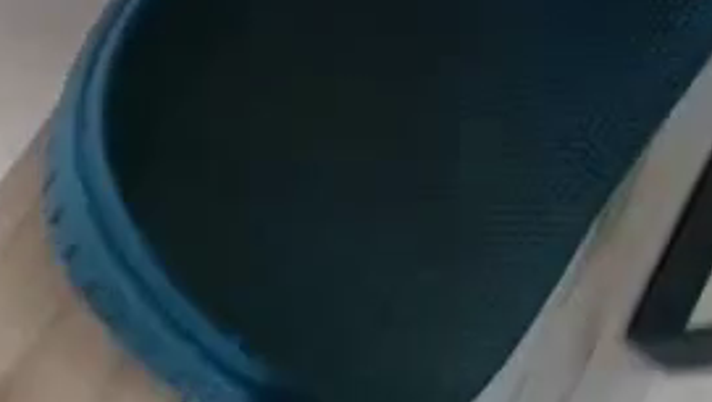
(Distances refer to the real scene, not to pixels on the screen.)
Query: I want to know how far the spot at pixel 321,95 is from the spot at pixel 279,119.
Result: 10 millimeters.
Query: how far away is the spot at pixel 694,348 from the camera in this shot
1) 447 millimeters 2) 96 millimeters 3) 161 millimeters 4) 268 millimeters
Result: 3
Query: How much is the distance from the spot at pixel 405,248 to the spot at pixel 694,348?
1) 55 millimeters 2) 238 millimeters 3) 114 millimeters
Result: 1
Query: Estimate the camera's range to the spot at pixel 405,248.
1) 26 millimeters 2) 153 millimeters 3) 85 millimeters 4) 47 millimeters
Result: 2
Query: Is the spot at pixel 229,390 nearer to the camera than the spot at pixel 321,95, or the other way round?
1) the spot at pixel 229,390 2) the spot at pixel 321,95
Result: 1
